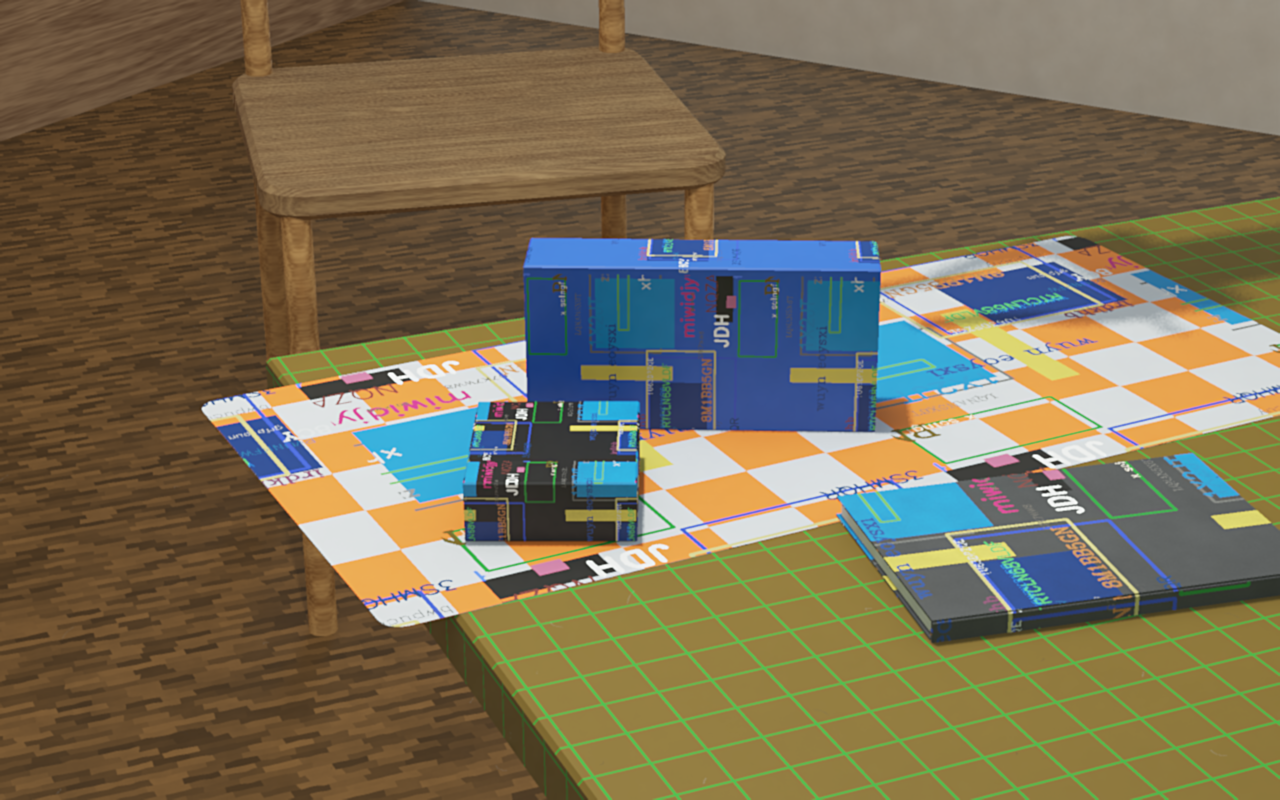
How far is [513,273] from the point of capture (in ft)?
10.606

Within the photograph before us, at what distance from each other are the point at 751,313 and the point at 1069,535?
0.195 m

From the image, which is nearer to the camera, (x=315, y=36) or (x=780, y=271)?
(x=780, y=271)

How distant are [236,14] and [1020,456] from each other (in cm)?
330.6

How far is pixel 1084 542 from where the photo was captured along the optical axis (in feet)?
3.334

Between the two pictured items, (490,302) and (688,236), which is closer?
(688,236)

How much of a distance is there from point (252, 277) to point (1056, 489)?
228.5cm

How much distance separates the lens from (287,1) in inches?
170.52

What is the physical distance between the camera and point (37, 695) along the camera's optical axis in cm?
221.0

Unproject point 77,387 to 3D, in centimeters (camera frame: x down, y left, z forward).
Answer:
(-1.5, 68.7, 287.8)

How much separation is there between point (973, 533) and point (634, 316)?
204 mm

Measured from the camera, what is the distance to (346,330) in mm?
3044

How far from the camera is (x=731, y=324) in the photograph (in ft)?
3.694

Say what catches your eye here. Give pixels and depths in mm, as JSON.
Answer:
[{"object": "book", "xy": [1065, 546], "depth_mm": 1013}]

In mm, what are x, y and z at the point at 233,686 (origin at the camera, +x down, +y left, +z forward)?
(270, 383, 2223)

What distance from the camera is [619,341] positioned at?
113.2 centimetres

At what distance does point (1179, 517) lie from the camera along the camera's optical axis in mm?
1038

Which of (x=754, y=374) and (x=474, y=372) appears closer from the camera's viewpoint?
(x=754, y=374)
